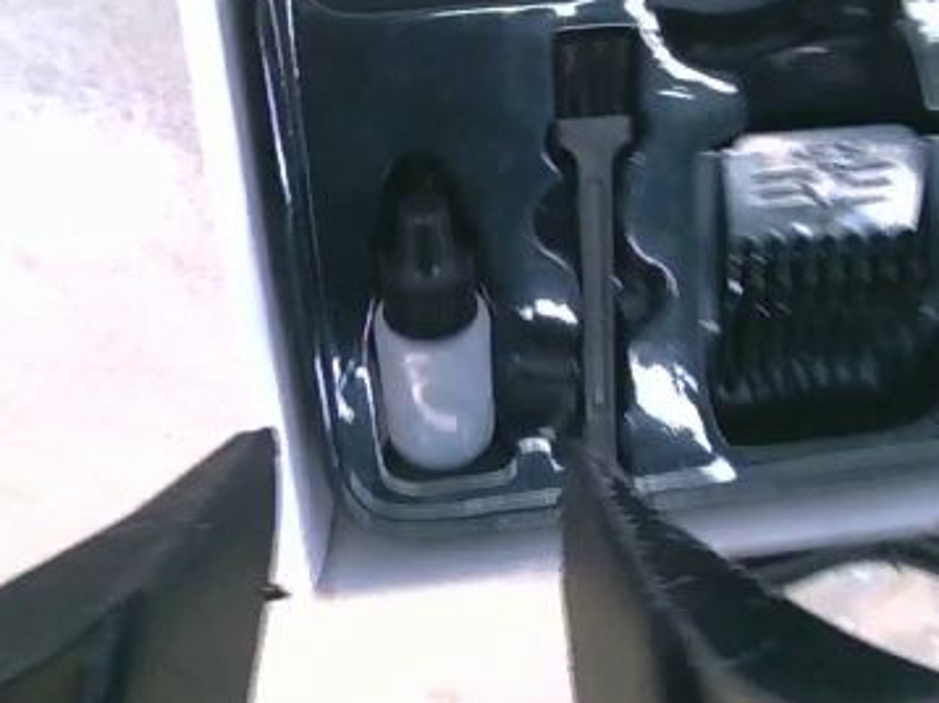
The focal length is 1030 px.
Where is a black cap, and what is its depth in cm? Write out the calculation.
Position in the image: (431, 297)
Edge pixels: (428, 187), (428, 339)
Span in pixels = 339 - 187 = 152 px
Actual span ≈ 2.7 cm
Distance from the camera = focal length * actual span / span in pixels = 1030 * 2.7 / 152 = 18.3 cm
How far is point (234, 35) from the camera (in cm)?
15.3
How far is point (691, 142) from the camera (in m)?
0.174
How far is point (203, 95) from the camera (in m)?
0.154
